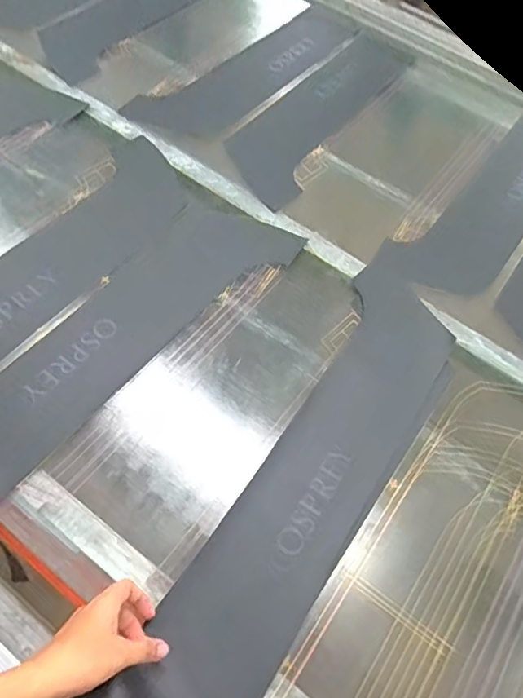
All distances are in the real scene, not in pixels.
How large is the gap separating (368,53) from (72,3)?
596 millimetres

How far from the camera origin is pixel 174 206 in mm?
859

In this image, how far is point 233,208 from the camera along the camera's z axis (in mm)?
880

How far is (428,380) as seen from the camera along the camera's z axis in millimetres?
757

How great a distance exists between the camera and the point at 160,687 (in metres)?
0.547

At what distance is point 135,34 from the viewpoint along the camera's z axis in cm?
106.8

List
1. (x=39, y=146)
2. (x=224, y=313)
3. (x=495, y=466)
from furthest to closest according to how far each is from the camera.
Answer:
(x=39, y=146) → (x=224, y=313) → (x=495, y=466)

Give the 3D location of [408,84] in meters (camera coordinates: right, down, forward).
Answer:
(0.289, -0.519, 1.080)

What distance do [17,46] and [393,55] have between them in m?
0.727

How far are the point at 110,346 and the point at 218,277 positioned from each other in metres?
0.185

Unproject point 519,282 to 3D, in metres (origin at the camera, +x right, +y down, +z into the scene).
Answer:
(0.406, -0.105, 0.866)

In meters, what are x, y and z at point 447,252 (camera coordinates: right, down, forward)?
(0.299, -0.155, 0.884)

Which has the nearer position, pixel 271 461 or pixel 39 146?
pixel 271 461

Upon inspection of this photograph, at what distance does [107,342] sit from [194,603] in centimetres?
35.2

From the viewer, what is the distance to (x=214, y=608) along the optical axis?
23.43 inches

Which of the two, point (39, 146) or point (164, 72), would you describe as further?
point (164, 72)

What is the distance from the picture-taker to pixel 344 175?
3.073 feet

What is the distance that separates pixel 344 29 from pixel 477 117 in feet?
1.121

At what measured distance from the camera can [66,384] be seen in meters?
0.718

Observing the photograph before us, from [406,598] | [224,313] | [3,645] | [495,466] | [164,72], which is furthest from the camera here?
[164,72]

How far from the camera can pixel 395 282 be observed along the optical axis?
0.843 metres

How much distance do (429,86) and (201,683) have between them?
42.73 inches

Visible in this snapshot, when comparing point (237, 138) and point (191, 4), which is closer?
point (237, 138)
